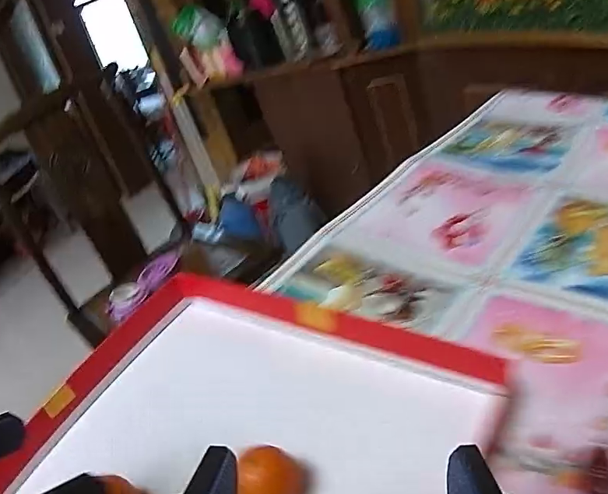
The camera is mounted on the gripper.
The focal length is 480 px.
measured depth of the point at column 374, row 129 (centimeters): 151.4
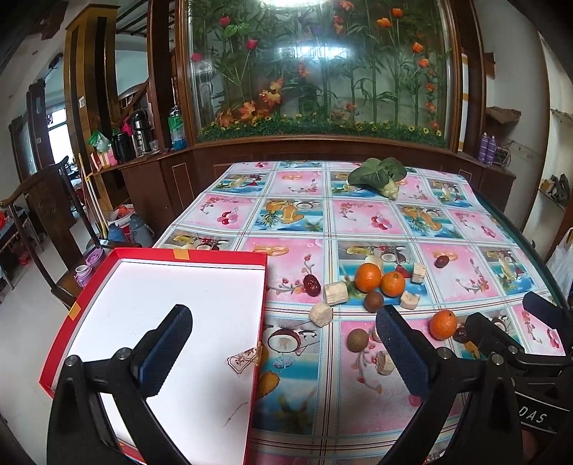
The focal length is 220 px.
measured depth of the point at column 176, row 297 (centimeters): 24.8
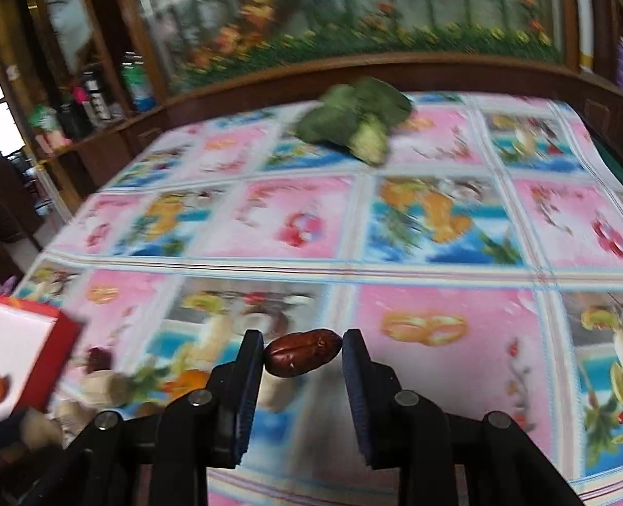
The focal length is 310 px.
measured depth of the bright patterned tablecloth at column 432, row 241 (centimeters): 22.7
